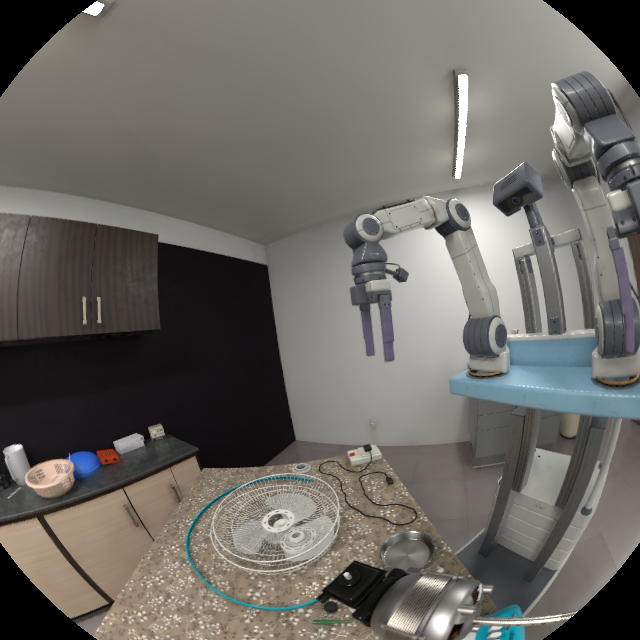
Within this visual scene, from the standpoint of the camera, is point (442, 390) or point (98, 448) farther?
point (442, 390)

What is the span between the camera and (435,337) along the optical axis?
206.4 cm

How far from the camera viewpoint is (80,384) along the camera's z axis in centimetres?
87.5

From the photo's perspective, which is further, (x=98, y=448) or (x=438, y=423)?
(x=438, y=423)

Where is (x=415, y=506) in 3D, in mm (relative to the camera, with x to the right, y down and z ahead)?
(328, 641, 581)

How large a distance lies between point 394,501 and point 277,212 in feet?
7.728

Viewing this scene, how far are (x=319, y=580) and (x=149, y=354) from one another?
1697 mm

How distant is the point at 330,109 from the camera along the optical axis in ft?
3.061

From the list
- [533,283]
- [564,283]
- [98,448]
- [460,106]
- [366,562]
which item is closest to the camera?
[366,562]

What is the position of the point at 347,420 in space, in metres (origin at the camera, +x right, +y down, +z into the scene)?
(0.313, 1.144, 2.496)

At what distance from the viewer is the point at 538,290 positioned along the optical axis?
1.554 m

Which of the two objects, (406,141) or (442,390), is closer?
(406,141)

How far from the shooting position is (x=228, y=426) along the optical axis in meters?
1.936

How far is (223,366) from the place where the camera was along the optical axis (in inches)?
80.41

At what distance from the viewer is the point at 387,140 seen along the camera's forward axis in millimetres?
1224

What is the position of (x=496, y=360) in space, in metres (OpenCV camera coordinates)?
(0.459, 0.105, 0.485)

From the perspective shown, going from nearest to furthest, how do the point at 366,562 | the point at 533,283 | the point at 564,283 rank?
the point at 366,562, the point at 533,283, the point at 564,283

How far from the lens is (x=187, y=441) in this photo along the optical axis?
1.515 m

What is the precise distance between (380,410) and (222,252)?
7.741ft

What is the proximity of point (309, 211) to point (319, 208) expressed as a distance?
0.108 meters

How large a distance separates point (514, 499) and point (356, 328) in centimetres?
205.2

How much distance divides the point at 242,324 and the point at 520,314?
280.5cm

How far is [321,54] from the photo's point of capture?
55.3 centimetres
